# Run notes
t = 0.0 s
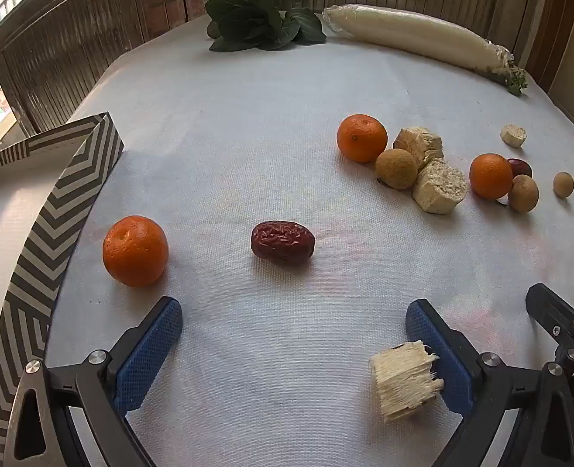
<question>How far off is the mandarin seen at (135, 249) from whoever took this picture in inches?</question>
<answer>4.0</answer>
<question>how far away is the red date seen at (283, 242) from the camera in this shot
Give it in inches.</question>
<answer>4.6</answer>
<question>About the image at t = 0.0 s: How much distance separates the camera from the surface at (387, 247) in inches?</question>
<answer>5.1</answer>
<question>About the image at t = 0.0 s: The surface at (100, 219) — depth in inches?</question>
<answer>5.6</answer>
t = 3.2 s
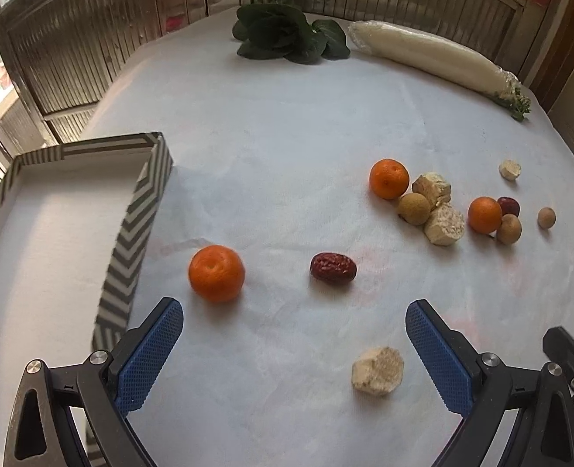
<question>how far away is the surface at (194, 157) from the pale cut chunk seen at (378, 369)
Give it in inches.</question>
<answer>8.4</answer>
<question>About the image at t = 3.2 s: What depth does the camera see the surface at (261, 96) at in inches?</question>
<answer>10.6</answer>
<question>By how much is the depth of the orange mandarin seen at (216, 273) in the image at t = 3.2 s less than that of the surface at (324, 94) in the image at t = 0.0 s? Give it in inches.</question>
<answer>2.9</answer>
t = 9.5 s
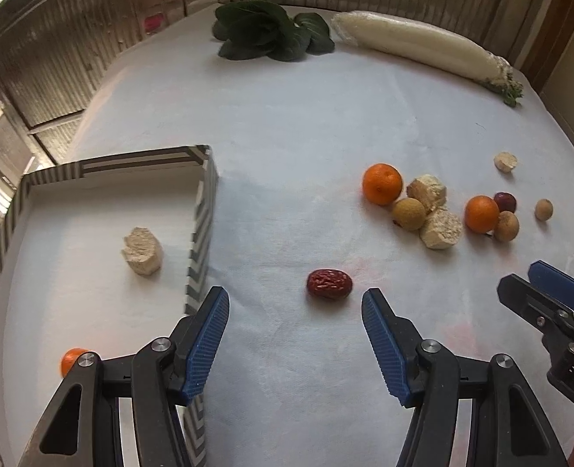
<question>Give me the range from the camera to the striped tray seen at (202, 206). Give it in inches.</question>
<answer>6.5</answer>
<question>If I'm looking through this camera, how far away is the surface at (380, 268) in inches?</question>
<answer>7.0</answer>
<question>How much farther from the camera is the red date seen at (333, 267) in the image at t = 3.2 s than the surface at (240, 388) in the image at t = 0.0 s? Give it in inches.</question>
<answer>2.6</answer>
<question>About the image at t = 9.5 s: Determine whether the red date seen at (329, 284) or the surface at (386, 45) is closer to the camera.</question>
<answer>red date seen at (329, 284)</answer>
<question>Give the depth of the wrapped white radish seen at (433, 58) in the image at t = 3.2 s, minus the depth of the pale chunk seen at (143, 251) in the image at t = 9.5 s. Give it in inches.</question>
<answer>5.6</answer>
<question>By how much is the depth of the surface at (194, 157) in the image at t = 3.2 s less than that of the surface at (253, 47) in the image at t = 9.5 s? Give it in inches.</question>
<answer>3.5</answer>
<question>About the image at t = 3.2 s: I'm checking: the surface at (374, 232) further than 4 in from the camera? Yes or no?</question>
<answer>yes</answer>
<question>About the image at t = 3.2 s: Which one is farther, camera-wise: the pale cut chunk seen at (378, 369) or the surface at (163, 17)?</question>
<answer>surface at (163, 17)</answer>
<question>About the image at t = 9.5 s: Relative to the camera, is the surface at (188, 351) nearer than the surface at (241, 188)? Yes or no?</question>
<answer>yes</answer>
